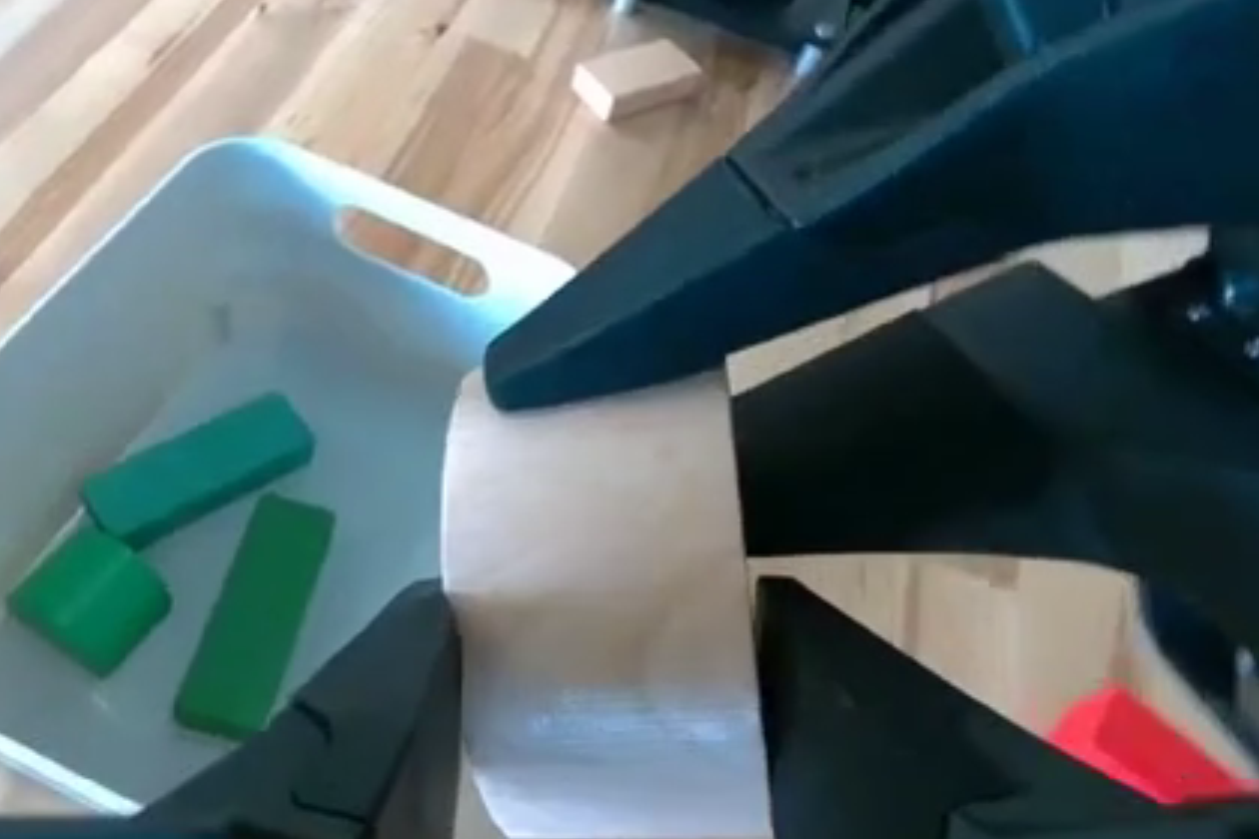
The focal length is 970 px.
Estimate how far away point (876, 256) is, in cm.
9.4
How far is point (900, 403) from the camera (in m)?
0.123
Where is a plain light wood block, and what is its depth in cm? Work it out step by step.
Location: (592, 513)
Edge pixels: (580, 405), (619, 838)
Span in pixels = sqrt((619 - 580)^2 + (838 - 405)^2) = 435 px
True span: about 4.5 cm
Depth = focal length * true span / span in pixels = 970 * 4.5 / 435 = 10.0 cm
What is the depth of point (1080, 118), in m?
0.084
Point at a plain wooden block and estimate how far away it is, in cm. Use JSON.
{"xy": [645, 76], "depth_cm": 48.8}
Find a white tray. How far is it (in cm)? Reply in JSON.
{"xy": [220, 307], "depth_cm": 35.2}
